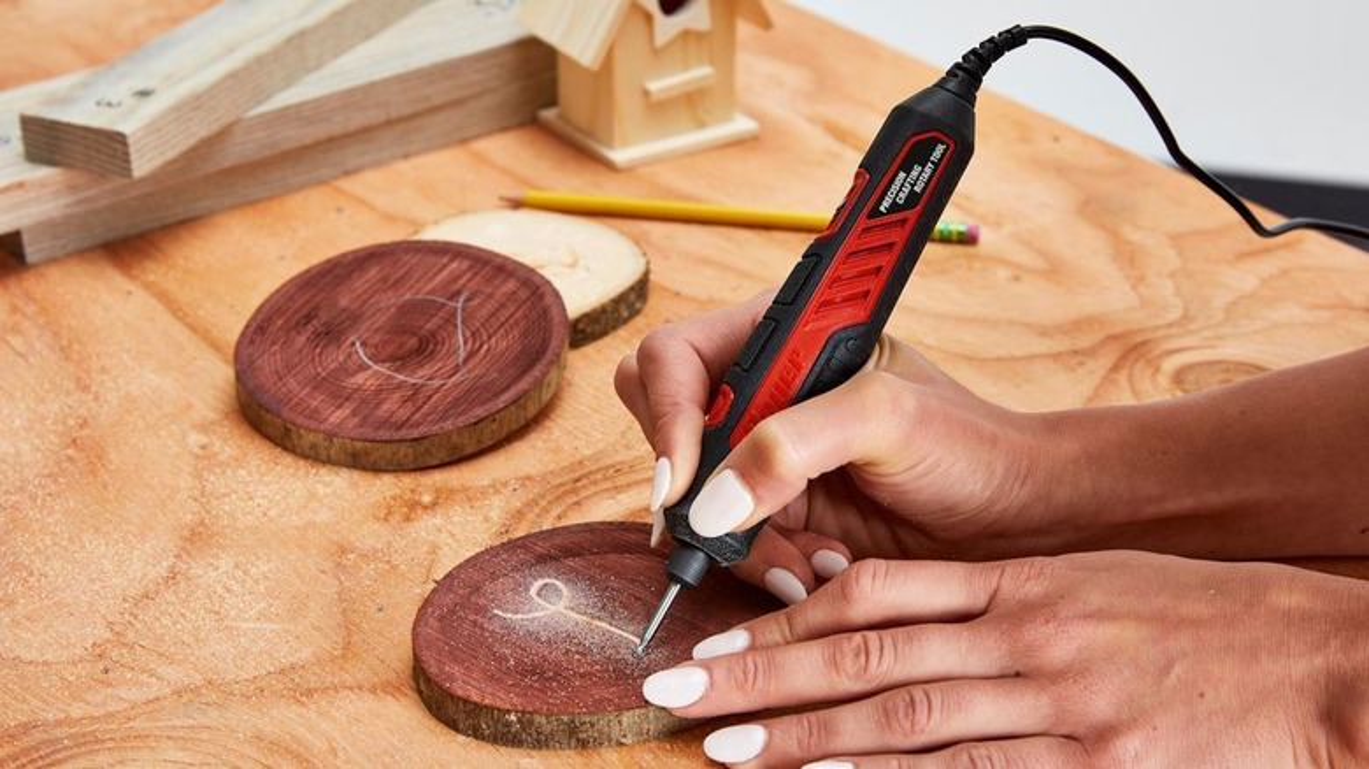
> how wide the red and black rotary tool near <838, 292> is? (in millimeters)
about 28 mm
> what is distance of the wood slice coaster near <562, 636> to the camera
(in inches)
about 26 in
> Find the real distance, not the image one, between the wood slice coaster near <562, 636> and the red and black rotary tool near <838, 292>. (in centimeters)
about 12 cm
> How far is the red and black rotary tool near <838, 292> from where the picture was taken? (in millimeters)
about 670 mm
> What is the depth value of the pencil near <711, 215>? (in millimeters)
about 900 mm
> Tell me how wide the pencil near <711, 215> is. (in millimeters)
about 6 mm
